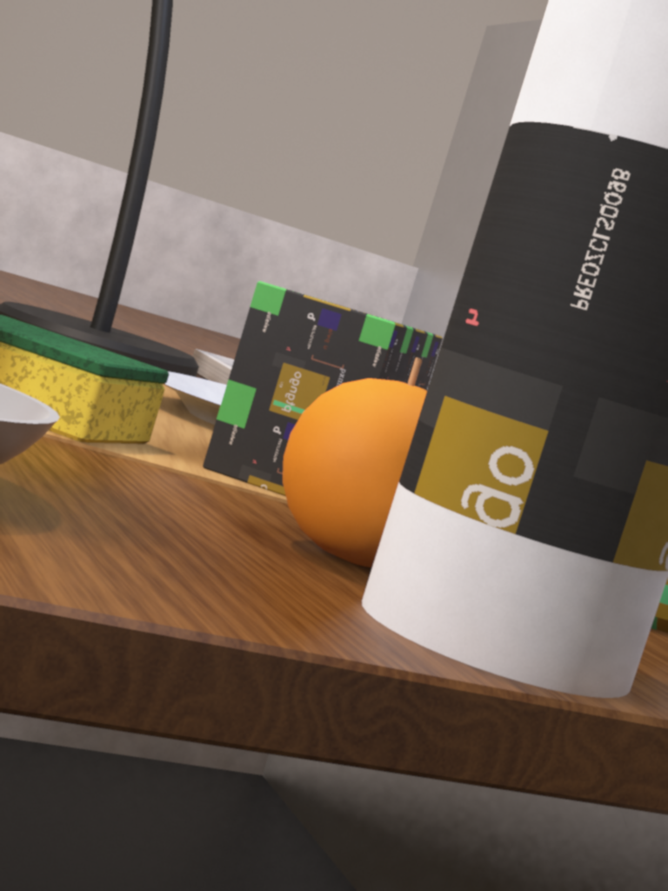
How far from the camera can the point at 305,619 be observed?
41.2 cm

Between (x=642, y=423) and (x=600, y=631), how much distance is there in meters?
0.062

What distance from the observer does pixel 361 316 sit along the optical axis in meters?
0.618

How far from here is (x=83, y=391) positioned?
0.602m

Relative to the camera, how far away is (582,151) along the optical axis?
409 millimetres

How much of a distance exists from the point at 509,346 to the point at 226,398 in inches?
9.38

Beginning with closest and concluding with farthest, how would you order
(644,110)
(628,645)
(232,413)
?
1. (644,110)
2. (628,645)
3. (232,413)

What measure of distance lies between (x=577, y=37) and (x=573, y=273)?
0.225 feet

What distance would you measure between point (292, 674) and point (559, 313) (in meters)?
0.127

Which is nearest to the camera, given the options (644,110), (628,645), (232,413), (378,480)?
(644,110)

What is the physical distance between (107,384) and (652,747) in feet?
0.934

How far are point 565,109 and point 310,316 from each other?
0.227m

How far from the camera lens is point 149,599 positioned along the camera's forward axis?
38.0 centimetres

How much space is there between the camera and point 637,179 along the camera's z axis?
0.403m

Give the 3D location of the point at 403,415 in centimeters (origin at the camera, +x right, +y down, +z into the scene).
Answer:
(2.4, -1.0, 49.8)

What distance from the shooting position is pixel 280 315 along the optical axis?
627 millimetres

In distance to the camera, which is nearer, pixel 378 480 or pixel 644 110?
pixel 644 110

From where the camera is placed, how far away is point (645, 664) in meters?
0.503

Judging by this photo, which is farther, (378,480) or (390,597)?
(378,480)

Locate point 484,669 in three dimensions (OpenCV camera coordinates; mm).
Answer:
(43, 64, 416)

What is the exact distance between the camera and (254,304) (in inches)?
24.79

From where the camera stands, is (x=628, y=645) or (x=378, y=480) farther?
(x=378, y=480)

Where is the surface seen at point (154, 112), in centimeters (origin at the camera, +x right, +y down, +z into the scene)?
(-12.7, -23.5, 102.6)
